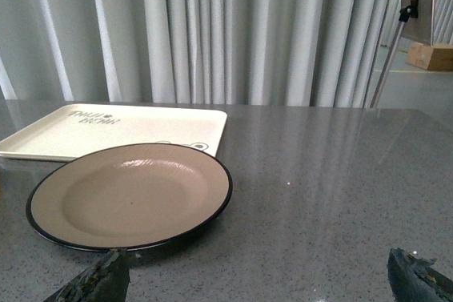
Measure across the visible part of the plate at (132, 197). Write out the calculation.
Actual size ~ 21.7 cm
Edge pixels: (26, 215), (232, 180)
Size in pixels = sqrt((232 - 26)**2 + (215 - 180)**2) = 209 px
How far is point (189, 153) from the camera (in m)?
0.443
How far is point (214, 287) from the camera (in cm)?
29.7
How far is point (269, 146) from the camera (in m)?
0.585
